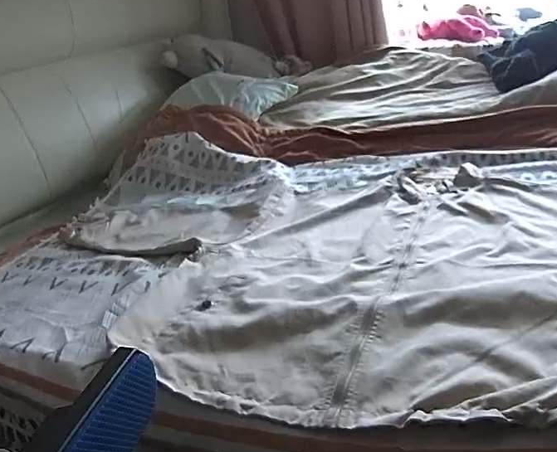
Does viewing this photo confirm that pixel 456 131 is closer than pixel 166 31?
Yes

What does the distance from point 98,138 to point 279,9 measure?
1053mm

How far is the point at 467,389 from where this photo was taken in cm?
44.4

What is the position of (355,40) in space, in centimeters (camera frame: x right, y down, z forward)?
(29.3, -74.5, 199.1)

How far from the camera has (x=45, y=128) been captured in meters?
1.225

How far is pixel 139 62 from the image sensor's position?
5.347 ft

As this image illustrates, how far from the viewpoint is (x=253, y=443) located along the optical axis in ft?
1.569

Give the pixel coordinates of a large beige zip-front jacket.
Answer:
(377, 284)

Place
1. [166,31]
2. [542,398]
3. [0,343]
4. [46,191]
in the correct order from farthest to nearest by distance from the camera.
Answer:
[166,31]
[46,191]
[0,343]
[542,398]

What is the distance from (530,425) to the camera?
1.260 ft

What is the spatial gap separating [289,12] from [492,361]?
191.1cm

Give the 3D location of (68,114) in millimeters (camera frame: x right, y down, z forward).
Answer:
(-570, -288, 1301)

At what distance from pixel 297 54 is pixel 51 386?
1797 millimetres

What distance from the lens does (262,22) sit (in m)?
2.119

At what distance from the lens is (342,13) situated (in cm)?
196.0

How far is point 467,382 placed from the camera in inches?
17.73

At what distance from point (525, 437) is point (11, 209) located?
1158mm
